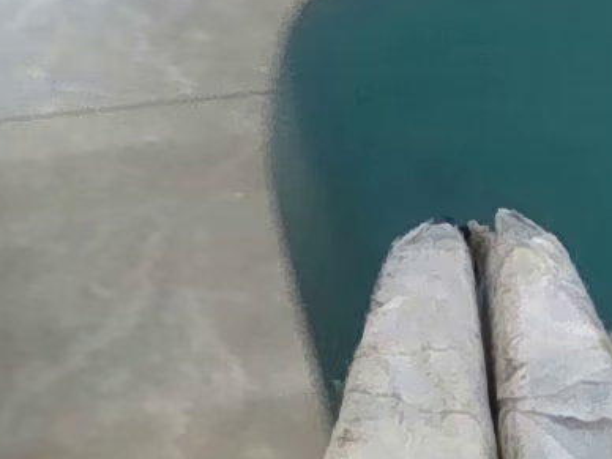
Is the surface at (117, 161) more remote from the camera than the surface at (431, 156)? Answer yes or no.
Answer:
Yes.
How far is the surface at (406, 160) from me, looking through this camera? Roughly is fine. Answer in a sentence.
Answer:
From the viewpoint of this photo, the surface at (406, 160) is 0.27 m away.
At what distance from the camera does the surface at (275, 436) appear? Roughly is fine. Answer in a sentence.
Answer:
The surface at (275, 436) appears at a camera distance of 0.91 m.
